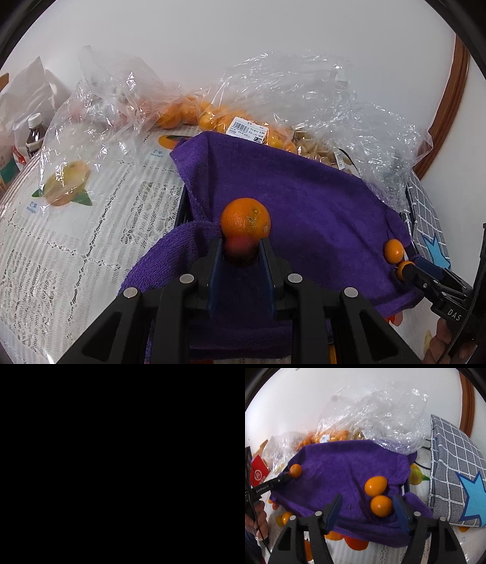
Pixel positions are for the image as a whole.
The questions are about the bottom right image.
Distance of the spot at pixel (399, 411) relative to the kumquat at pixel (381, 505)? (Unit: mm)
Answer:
Roughly 223 mm.
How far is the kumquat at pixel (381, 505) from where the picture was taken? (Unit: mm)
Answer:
Roughly 116 mm.
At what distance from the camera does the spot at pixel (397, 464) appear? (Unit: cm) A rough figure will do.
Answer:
Roughly 19 cm.
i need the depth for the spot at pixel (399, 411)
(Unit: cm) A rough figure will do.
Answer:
Roughly 20 cm.
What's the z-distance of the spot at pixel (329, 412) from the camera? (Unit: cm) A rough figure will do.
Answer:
Roughly 33 cm.
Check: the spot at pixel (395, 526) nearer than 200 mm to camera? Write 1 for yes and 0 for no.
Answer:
1
